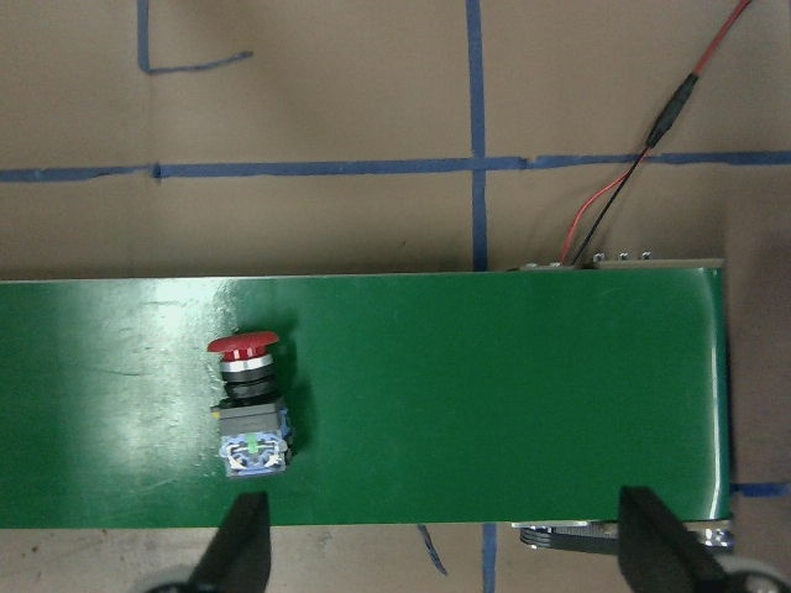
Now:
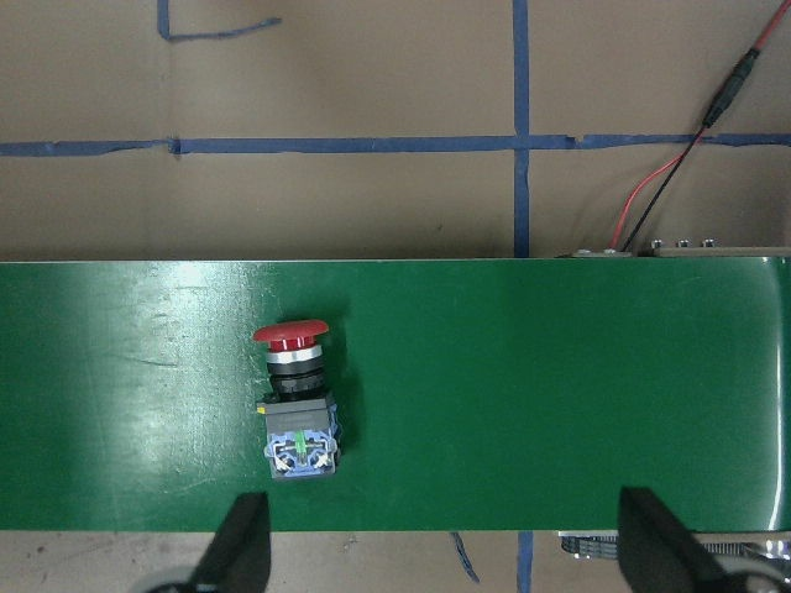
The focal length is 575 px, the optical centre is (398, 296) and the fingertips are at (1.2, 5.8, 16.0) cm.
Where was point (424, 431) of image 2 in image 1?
[372, 432]
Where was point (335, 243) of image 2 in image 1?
[303, 260]
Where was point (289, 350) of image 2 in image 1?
[241, 359]
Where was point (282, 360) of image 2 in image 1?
[234, 368]
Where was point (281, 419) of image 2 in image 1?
[234, 422]
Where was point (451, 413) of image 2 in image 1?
[397, 415]
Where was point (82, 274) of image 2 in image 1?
[52, 293]
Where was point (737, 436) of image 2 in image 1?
[676, 434]
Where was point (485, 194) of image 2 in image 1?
[445, 212]
